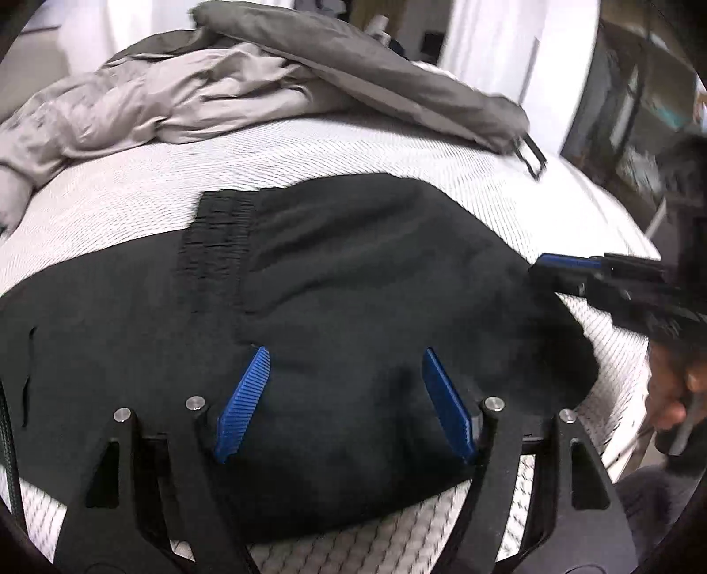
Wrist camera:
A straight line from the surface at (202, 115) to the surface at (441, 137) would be 569 millimetres long.
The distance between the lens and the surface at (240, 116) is 486 millimetres.
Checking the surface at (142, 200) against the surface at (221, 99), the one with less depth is the surface at (142, 200).
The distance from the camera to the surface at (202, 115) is 449 millimetres.
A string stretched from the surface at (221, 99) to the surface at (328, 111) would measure 283 millimetres.
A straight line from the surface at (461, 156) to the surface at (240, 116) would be 494 millimetres long.
